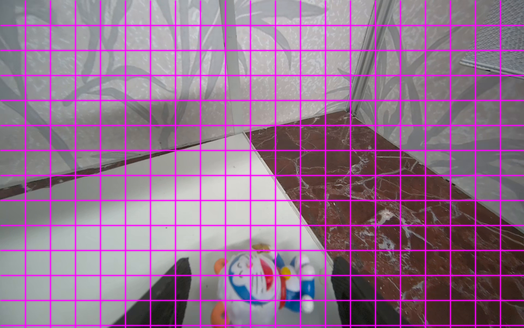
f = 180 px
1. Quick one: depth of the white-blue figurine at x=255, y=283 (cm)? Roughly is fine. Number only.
8
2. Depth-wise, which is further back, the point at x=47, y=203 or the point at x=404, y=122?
point at x=404, y=122
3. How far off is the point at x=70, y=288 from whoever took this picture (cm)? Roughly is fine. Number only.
10
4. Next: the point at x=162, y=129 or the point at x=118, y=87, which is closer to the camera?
point at x=118, y=87
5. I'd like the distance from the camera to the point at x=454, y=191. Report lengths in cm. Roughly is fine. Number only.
35
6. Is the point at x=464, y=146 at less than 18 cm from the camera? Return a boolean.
False
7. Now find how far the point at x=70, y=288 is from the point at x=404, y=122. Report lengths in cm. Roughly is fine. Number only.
66
